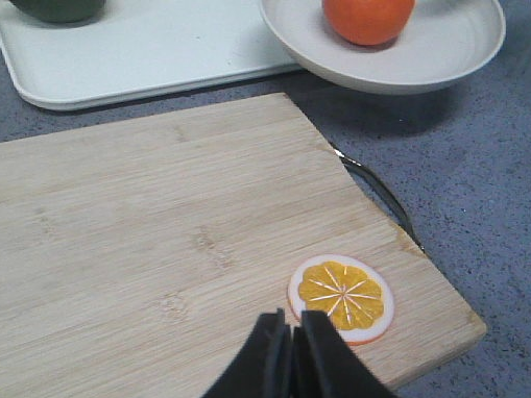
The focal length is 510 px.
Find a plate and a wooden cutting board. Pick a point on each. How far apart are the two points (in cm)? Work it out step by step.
Plate: at (450, 36), depth ≈ 45.0 cm
Wooden cutting board: at (127, 247), depth ≈ 28.7 cm
Gap across the image ≈ 29.1 cm
Depth gap = 45.0 - 28.7 = 16.3 cm
Distance = √(gap across the image² + depth gap²) = √(29.1² + 16.3²) = 33.4 cm
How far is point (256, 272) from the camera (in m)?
0.29
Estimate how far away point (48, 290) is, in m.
0.26
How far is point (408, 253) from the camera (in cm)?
31.1
